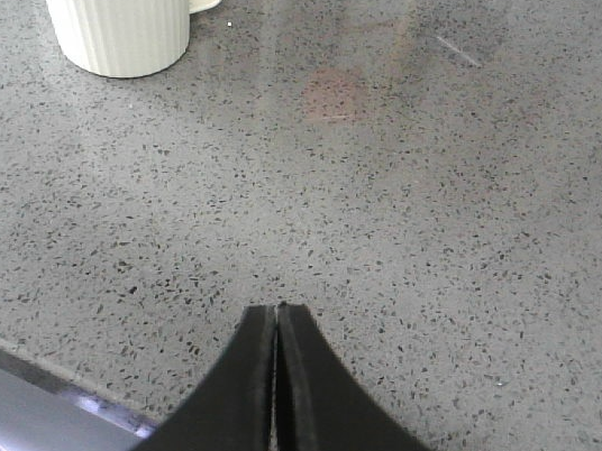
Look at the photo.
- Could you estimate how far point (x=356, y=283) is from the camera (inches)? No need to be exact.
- 10 inches
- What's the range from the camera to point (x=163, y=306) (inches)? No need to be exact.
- 9 inches
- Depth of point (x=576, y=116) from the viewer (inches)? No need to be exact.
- 13 inches
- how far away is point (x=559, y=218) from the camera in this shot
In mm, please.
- 287 millimetres
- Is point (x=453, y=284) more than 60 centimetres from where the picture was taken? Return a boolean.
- False
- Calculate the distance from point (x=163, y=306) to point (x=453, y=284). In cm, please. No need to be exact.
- 13 centimetres
